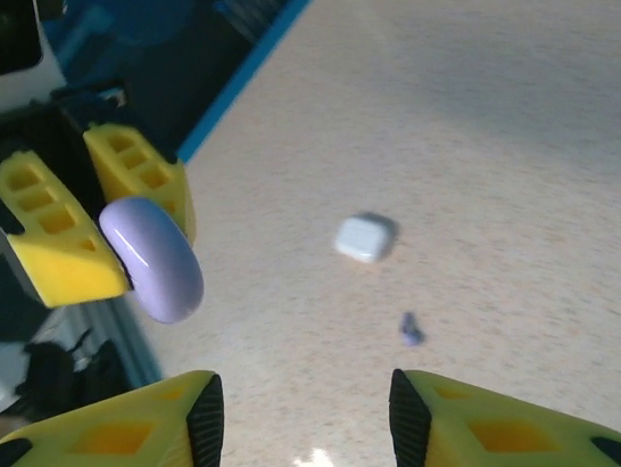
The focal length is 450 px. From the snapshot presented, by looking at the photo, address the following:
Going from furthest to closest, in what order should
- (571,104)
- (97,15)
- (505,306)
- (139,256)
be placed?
(97,15) → (571,104) → (505,306) → (139,256)

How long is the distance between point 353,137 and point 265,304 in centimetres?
23.3

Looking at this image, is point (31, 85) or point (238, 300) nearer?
point (31, 85)

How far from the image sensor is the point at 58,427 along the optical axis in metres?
0.066

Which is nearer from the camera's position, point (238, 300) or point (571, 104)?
point (571, 104)

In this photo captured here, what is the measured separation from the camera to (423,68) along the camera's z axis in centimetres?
54.0

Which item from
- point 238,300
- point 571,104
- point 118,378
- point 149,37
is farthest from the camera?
point 149,37

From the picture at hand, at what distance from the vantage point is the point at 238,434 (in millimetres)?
470

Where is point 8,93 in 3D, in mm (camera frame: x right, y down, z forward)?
(-128, -59, 183)

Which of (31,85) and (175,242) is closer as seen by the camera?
(175,242)

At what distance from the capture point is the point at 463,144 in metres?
0.462

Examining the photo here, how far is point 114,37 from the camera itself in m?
0.691

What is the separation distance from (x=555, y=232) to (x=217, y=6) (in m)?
0.660

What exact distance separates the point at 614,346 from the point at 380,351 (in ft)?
0.600

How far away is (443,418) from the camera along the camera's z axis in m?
0.068

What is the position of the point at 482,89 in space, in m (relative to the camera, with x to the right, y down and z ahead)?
(0.185, -0.154, 0.477)

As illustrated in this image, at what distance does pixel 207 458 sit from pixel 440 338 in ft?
1.116

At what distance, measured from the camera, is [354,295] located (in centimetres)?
46.1

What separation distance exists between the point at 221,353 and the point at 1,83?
1.349 feet

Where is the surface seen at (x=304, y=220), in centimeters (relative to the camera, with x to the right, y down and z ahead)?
(-0.8, -1.6, 54.8)

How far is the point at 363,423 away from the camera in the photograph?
15.70 inches

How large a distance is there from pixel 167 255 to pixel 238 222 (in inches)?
18.90

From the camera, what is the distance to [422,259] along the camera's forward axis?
0.434m
